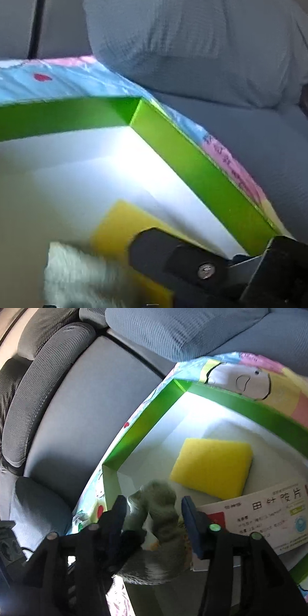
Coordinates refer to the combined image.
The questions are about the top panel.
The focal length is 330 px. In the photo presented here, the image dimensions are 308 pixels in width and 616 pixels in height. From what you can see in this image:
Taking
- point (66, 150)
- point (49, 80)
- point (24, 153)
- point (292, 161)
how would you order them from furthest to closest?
1. point (292, 161)
2. point (49, 80)
3. point (66, 150)
4. point (24, 153)

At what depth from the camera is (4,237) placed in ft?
0.638

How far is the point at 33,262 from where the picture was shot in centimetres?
19.1

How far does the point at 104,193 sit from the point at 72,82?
22.0cm

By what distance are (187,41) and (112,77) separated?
119 mm

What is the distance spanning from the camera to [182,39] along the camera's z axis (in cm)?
45.3

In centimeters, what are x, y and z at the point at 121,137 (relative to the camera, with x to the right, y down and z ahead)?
(-2.9, -1.5, 29.8)

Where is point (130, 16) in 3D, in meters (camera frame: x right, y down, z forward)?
(-0.024, -0.181, 0.409)

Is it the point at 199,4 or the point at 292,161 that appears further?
the point at 292,161

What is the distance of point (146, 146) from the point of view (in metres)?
0.290

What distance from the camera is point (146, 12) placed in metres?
0.407

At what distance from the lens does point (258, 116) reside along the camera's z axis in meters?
0.703

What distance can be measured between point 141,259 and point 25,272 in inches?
4.35

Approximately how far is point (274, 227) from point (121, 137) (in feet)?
0.499

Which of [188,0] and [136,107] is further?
[188,0]

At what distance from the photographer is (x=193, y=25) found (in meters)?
0.457

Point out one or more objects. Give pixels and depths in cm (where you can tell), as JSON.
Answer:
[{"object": "grey fluffy plush toy", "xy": [96, 291]}, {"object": "yellow sponge", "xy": [118, 221], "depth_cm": 21.4}]

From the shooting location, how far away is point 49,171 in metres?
0.257
